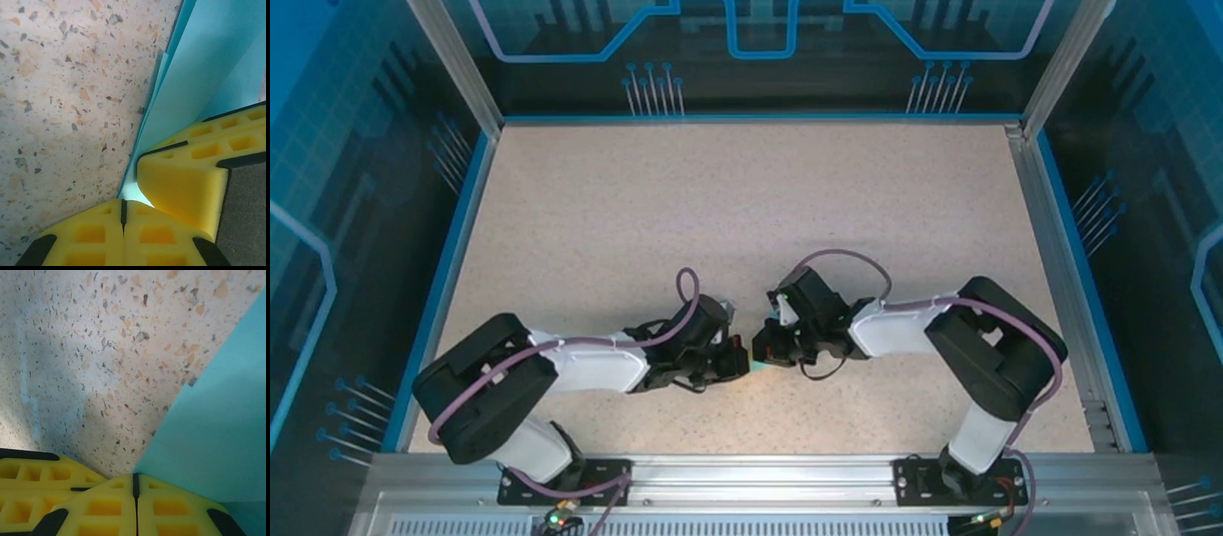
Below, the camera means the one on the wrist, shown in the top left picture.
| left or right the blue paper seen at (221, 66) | right |
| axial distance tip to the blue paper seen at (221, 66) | 5.1 cm |
